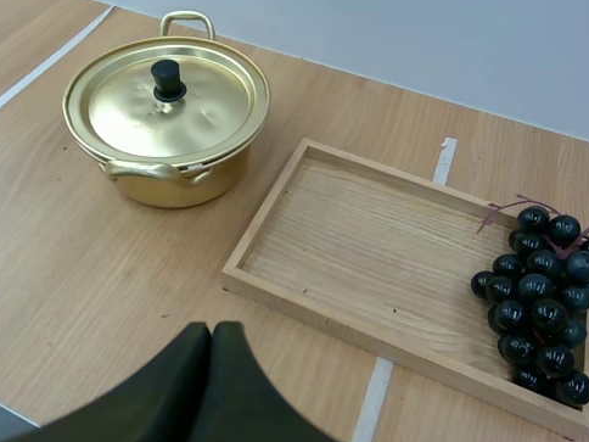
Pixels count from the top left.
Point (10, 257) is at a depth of 14.4 inches.
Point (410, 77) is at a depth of 20.5 inches.
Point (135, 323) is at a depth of 13.5 inches.
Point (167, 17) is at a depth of 17.1 inches.
